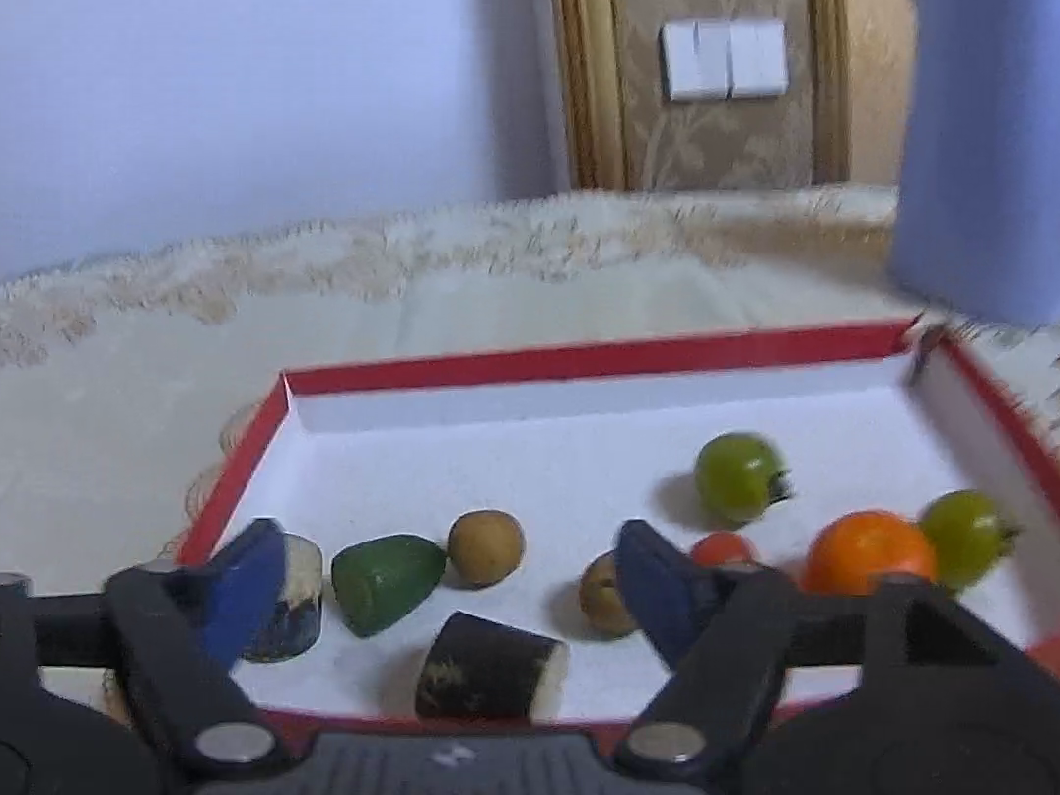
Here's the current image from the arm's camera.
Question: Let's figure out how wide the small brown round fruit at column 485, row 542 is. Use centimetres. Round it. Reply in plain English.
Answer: Somewhere near 3 cm.

